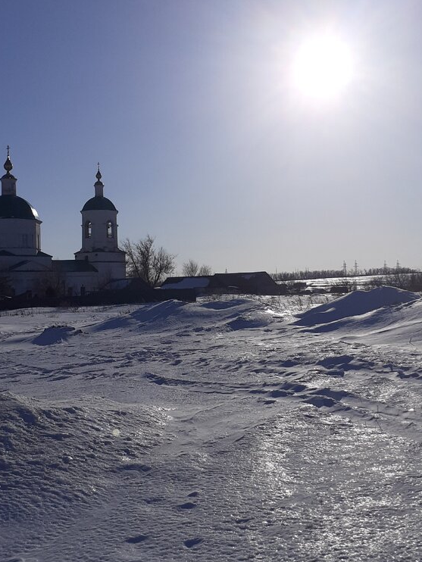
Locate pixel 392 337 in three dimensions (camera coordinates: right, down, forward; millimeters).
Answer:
(3841, 1192, 13711)

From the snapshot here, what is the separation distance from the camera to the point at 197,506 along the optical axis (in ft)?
15.8

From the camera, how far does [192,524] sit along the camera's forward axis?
14.7ft

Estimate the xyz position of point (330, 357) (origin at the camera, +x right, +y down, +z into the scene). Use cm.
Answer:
(213, 136, 1150)

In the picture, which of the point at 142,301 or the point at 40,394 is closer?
the point at 40,394

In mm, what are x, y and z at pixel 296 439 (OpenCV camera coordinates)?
(847, 1569, 6466)

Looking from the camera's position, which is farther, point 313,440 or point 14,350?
point 14,350

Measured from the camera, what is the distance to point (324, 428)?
6856 mm

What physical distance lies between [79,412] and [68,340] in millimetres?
11598

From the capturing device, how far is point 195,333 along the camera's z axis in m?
17.9

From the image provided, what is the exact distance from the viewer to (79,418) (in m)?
6.90

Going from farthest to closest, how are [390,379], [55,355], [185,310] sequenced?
1. [185,310]
2. [55,355]
3. [390,379]

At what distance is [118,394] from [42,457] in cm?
351

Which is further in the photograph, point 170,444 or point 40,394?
point 40,394

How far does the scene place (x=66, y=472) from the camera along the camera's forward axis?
18.5 feet

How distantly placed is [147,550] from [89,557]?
14.3 inches

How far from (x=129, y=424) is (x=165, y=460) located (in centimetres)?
122

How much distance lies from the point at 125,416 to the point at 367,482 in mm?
3193

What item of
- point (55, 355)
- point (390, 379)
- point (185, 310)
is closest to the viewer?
point (390, 379)

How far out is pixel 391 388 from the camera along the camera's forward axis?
8.77m

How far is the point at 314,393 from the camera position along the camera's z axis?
881cm

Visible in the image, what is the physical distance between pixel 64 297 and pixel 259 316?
906 inches

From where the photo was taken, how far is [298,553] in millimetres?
3925
